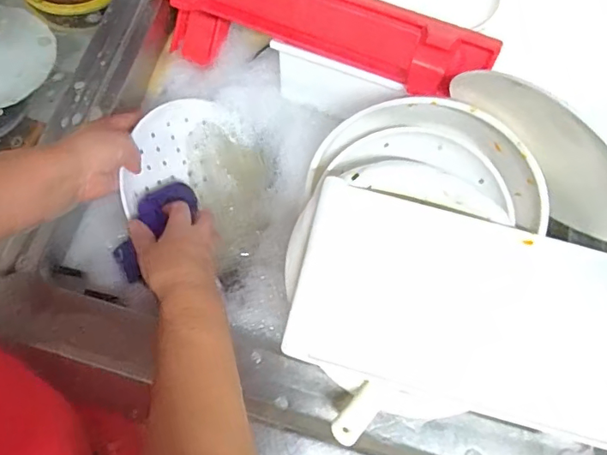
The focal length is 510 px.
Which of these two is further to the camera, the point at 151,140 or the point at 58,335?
the point at 151,140

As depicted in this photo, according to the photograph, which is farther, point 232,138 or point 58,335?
point 232,138

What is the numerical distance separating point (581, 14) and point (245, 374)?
459 mm

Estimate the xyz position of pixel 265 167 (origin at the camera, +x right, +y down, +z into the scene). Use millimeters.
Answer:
(-46, -72, 602)

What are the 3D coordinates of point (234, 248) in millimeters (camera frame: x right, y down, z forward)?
(-78, 22, 571)

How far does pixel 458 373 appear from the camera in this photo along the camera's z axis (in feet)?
1.605

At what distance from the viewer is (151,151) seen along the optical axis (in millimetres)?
571

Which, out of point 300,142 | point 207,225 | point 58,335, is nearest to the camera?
point 58,335

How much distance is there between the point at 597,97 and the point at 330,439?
0.401 m

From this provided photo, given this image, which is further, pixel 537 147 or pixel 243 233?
pixel 243 233

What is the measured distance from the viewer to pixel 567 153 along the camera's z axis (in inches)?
18.26

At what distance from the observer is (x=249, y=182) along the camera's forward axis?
0.600m

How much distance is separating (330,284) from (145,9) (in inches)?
15.92

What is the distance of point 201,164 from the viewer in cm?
60.6

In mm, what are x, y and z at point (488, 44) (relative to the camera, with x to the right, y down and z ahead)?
(183, -183, 508)

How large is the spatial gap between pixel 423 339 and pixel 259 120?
31.0cm

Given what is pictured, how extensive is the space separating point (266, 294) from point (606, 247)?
334 millimetres

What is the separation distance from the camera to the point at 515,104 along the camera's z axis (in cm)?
46.7

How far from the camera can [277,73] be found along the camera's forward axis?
24.15 inches

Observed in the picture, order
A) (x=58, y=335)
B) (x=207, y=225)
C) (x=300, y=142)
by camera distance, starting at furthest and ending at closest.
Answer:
(x=300, y=142), (x=207, y=225), (x=58, y=335)

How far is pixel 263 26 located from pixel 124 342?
0.378 metres

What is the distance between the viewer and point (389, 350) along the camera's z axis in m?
0.488

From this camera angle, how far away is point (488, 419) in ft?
1.560
